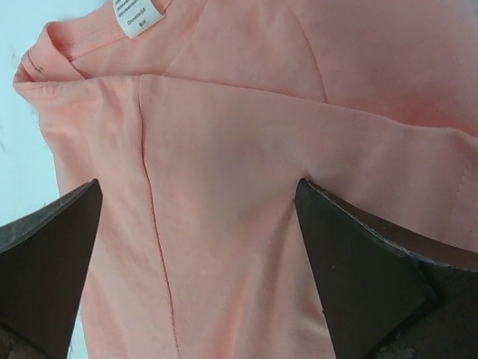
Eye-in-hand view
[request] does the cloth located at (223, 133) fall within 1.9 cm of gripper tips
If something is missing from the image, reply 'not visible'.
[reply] No.
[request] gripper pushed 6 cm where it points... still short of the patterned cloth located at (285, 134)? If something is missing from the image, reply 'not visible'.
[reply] not visible
